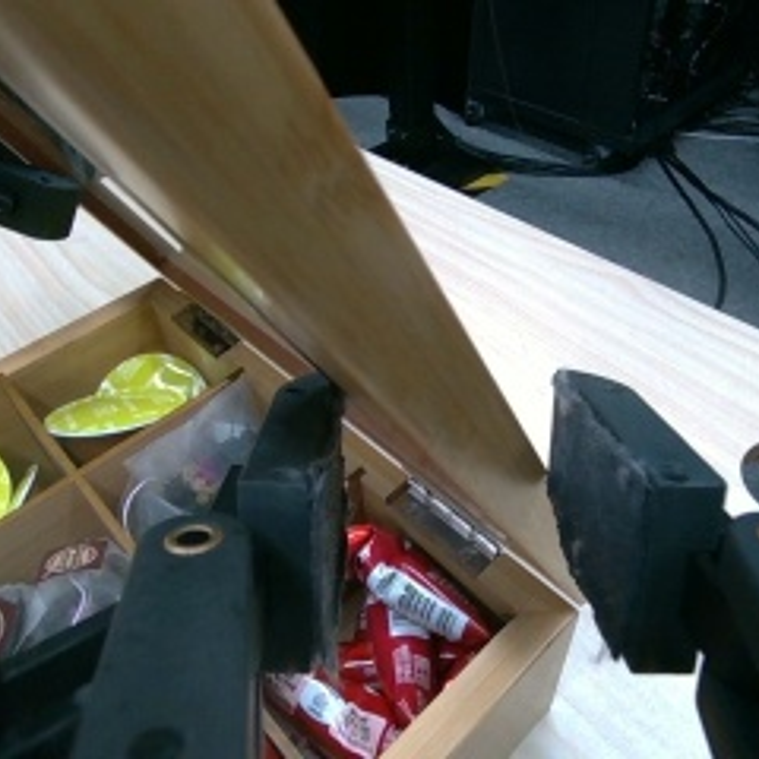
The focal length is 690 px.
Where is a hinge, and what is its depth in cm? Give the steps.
Pixel: (438, 517)
Edges: (406, 493), (493, 562)
Span in pixels = sqrt((493 - 406)^2 + (562 - 493)^2) = 111 px
Real span: about 3.5 cm
Distance = focal length * real span / span in pixels = 690 * 3.5 / 111 = 21.8 cm
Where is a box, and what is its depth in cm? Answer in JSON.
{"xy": [232, 185], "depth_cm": 5.2}
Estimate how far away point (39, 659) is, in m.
0.060
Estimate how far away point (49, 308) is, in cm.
42.4
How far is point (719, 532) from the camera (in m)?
0.070
